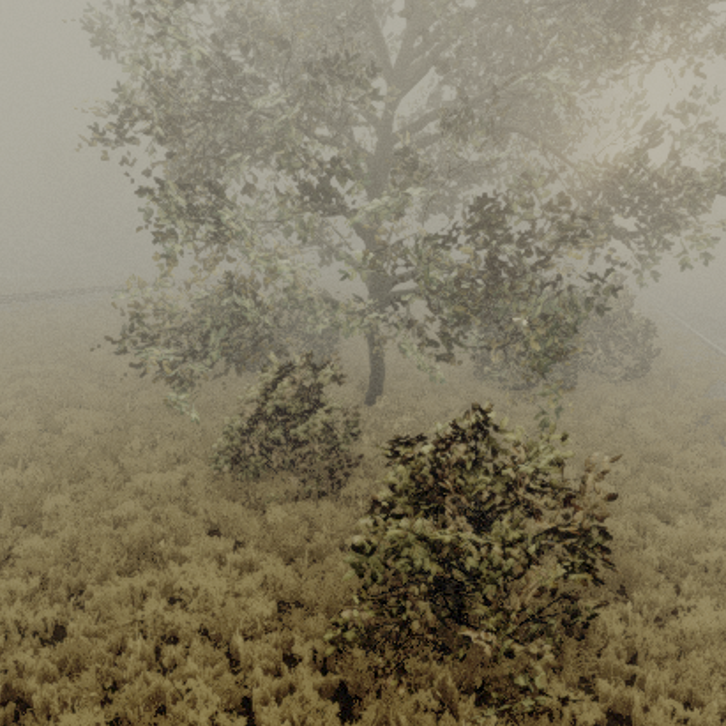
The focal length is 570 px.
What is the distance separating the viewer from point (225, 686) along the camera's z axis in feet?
18.9

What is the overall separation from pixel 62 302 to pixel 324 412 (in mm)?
27878

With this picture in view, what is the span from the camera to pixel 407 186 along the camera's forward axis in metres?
11.8

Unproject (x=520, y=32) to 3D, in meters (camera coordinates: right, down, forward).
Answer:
(3.89, -8.09, 14.98)

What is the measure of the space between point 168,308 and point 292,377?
4.55 m

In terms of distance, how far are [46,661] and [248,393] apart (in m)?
5.73

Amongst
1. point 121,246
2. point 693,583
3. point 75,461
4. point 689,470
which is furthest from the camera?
point 121,246

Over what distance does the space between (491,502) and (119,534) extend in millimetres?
6249

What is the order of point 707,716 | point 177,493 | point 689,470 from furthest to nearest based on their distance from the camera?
point 689,470
point 177,493
point 707,716

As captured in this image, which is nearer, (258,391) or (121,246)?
(258,391)

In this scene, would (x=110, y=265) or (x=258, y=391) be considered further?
(x=110, y=265)

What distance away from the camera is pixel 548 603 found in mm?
6889

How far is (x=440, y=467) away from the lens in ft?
20.8

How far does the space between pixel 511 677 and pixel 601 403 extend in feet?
39.6

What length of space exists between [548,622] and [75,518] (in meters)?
7.67

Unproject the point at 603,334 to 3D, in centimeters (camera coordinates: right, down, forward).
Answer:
(846, -88, 2025)

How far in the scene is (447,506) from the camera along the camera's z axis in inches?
247

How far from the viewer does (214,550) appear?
8.46 m

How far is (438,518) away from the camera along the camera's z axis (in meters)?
6.10

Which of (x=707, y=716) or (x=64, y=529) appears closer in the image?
(x=707, y=716)

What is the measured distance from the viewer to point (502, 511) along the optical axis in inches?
236
